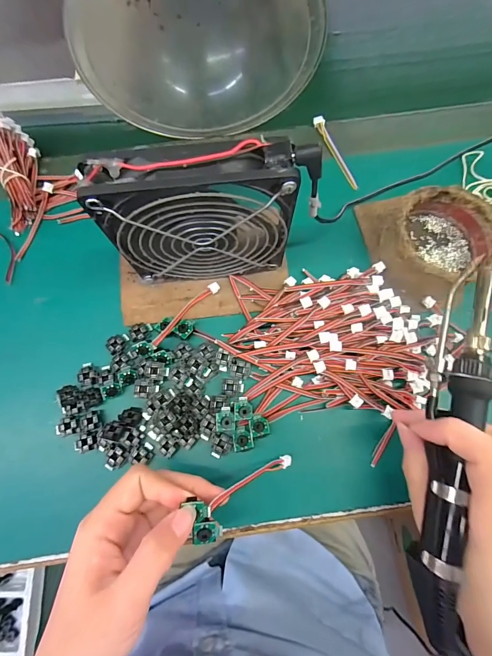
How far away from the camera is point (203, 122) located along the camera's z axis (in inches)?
12.32

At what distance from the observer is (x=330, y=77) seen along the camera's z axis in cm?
35.5

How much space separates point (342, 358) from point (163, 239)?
156 mm

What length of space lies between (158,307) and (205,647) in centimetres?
26.8

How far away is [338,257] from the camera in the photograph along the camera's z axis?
0.298 meters

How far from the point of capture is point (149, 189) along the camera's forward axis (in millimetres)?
173

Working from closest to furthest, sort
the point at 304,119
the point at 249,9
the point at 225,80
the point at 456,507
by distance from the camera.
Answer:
the point at 456,507 → the point at 249,9 → the point at 225,80 → the point at 304,119

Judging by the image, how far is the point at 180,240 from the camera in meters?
0.220

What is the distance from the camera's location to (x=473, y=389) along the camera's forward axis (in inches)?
7.25

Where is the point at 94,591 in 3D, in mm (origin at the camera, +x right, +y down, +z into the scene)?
(-77, 135, 168)

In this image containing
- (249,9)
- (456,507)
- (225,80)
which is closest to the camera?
(456,507)

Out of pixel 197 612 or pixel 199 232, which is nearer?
pixel 199 232

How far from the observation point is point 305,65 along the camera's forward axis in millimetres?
256

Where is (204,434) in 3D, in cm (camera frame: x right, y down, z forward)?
(-3.2, 8.2, 25.4)

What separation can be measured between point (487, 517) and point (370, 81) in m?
0.404

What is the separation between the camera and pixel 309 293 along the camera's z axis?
0.265 m

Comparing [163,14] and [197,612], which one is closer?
[163,14]

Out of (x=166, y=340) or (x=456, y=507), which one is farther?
(x=166, y=340)

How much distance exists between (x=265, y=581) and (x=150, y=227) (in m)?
0.364

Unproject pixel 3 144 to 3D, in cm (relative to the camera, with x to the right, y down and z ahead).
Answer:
(-21.1, -16.0, 28.8)

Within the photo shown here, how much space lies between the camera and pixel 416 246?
0.291 metres

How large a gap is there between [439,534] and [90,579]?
7.31 inches

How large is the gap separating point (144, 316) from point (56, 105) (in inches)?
8.99
